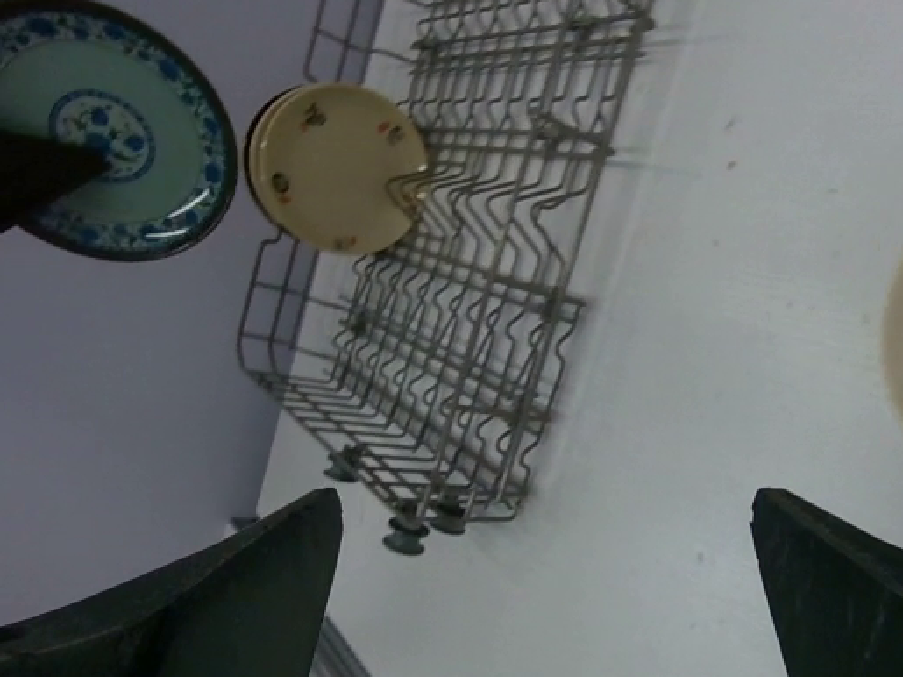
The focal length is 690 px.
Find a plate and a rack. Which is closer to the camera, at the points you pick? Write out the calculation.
Plate: pixel (78, 74), depth ≈ 37.5 cm
Rack: pixel (416, 355), depth ≈ 63.4 cm
Depths: 37.5 < 63.4
Closer to the camera: plate
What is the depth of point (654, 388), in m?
0.431
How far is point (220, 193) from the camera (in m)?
0.422
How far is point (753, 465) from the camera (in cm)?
37.4
